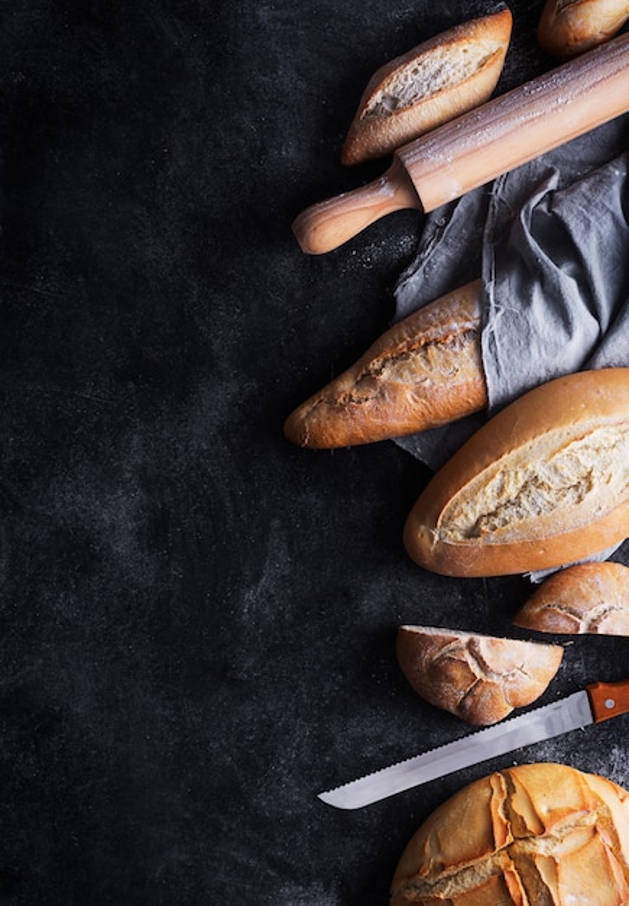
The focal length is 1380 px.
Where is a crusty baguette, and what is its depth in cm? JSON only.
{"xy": [402, 379], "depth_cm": 96.1}
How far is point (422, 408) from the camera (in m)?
0.963
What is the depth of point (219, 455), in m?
1.019
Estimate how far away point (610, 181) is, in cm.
97.0
